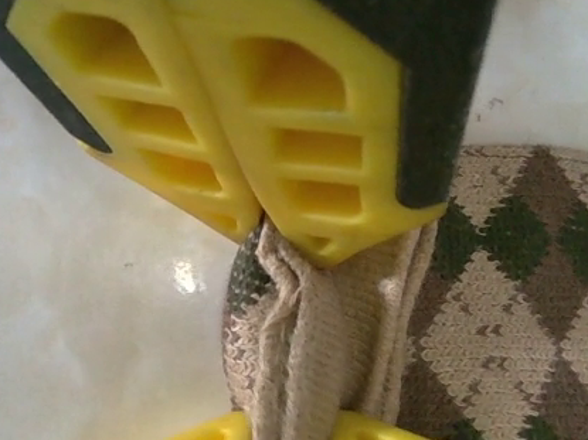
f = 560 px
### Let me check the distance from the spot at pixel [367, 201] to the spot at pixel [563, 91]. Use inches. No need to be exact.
4

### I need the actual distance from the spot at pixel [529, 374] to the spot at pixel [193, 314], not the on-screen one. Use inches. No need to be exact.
3

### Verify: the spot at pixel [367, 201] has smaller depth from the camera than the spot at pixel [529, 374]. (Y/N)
Y

